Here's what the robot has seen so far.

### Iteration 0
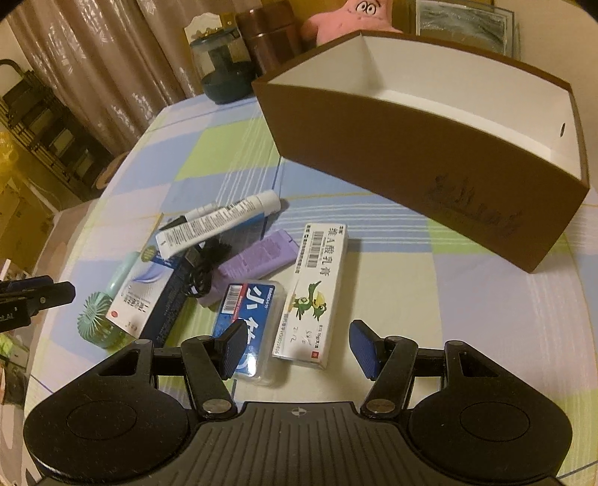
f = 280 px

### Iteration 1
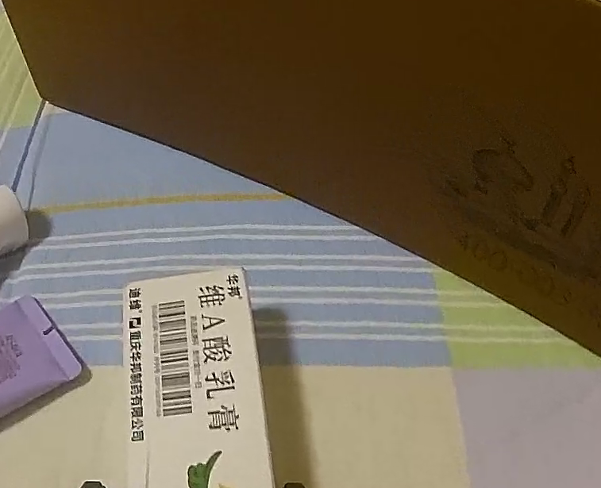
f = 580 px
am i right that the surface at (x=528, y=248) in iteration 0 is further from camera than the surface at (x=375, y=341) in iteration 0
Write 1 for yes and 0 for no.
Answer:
1
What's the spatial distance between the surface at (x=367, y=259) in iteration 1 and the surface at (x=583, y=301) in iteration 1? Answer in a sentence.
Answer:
The distance separating the surface at (x=367, y=259) in iteration 1 and the surface at (x=583, y=301) in iteration 1 is roughly 3.1 in.
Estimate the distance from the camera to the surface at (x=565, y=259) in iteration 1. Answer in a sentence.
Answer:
The depth of the surface at (x=565, y=259) in iteration 1 is 6.9 in.
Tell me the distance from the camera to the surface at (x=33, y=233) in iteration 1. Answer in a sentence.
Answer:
The camera depth at the surface at (x=33, y=233) in iteration 1 is 8.9 in.
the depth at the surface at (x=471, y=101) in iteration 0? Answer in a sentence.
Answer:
The surface at (x=471, y=101) in iteration 0 sits 12.1 in from the camera.
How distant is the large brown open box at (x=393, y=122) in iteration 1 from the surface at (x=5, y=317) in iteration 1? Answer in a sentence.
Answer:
The real-world distance between the surface at (x=5, y=317) in iteration 1 and the large brown open box at (x=393, y=122) in iteration 1 is approximately 5.8 in.
